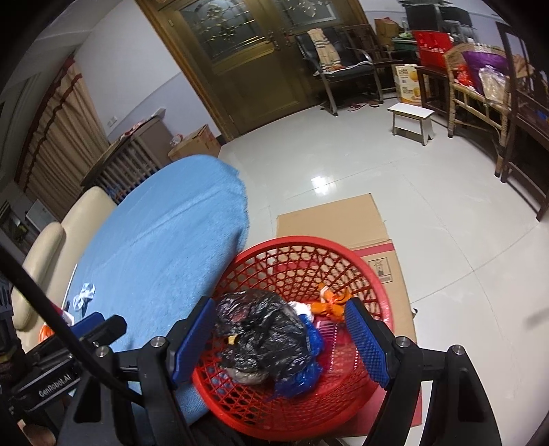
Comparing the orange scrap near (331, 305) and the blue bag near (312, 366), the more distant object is the orange scrap.
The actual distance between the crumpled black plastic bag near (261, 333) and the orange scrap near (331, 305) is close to 110 millimeters.
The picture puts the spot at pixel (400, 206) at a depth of 907 millimeters.
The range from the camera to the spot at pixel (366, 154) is 1240 millimeters.
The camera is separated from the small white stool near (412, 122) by 1031 millimeters.
